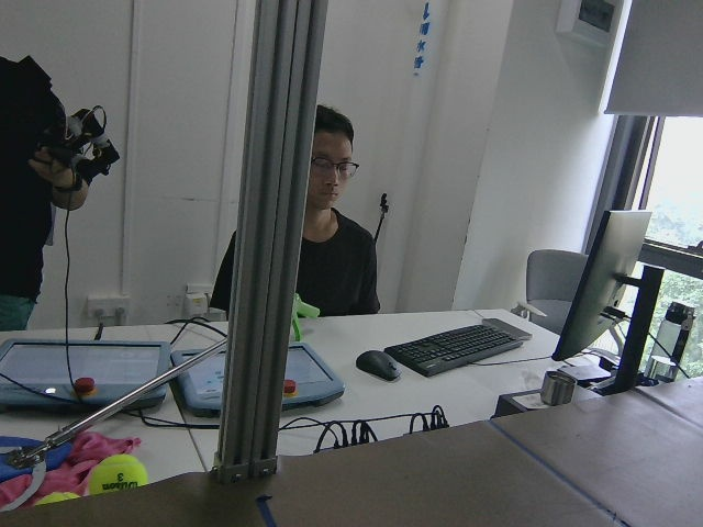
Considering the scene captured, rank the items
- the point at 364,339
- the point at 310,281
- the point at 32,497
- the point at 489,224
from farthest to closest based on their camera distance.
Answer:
the point at 489,224, the point at 310,281, the point at 364,339, the point at 32,497

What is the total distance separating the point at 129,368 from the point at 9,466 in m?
0.332

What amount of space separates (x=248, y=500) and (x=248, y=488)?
2.0cm

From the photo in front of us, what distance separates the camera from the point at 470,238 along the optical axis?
2.477 m

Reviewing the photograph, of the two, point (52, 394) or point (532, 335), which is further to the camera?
point (532, 335)

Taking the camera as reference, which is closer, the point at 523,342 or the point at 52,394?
the point at 52,394

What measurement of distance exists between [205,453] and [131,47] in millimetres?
1891

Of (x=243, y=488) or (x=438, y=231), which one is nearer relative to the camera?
(x=243, y=488)

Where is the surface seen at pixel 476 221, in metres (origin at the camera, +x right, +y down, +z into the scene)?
(0.599, -0.219, 2.466)

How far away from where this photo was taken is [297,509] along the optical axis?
559 millimetres

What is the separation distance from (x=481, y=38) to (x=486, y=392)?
181.0 cm

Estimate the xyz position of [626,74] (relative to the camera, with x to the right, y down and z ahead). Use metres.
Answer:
(1.415, -0.992, 2.624)

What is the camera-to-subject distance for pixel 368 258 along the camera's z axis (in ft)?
5.137

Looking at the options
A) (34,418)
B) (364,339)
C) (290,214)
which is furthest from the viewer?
(364,339)

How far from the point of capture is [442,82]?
2.541 metres

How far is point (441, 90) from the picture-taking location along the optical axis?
2.550m

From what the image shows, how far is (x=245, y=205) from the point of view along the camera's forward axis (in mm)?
486

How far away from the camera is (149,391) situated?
869 millimetres

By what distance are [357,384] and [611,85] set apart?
2410mm

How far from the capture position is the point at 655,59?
2.514 metres

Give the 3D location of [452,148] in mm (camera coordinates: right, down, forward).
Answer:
(489, -577, 2504)

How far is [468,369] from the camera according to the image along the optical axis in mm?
1286

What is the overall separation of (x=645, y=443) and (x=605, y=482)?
0.187m
